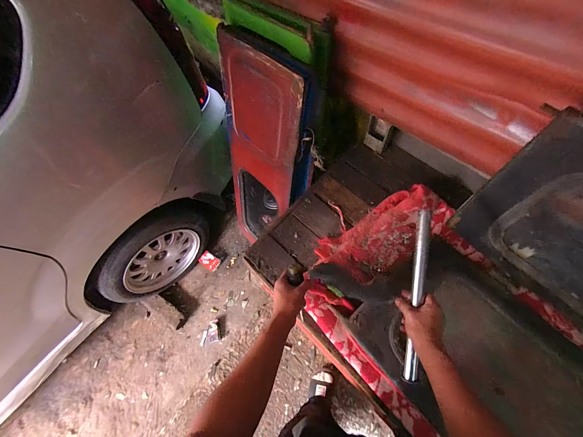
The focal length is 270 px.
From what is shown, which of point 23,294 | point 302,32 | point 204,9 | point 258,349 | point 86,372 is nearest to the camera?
point 258,349

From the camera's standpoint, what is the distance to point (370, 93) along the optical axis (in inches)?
29.16

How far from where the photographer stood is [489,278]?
2.129 ft

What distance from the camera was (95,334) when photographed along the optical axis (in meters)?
1.434

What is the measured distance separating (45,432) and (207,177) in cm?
143.1

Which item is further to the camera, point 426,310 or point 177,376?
point 177,376

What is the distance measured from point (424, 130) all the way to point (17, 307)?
4.709 ft

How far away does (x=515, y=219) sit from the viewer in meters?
0.564

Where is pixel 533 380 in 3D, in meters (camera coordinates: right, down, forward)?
(0.515, 0.345, 0.567)

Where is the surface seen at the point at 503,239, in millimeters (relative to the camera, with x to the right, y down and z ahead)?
(483, 49, 608)

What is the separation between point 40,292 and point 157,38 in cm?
96.3

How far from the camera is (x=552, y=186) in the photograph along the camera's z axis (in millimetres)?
486

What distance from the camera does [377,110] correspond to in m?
0.764

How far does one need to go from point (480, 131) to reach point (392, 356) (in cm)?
55.0

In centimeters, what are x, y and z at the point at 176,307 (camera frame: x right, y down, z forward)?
(-62.6, 48.6, 144.8)

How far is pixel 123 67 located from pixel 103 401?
59.48 inches

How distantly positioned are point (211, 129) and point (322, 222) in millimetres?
715

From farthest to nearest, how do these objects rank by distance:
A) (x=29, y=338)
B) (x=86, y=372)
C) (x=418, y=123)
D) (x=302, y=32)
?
(x=86, y=372), (x=29, y=338), (x=418, y=123), (x=302, y=32)

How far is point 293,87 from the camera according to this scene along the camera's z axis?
64.9cm

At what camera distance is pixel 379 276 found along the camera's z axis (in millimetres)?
640

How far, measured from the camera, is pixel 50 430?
125.3 cm

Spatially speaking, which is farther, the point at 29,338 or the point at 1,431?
the point at 1,431

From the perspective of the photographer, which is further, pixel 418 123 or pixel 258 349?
pixel 418 123
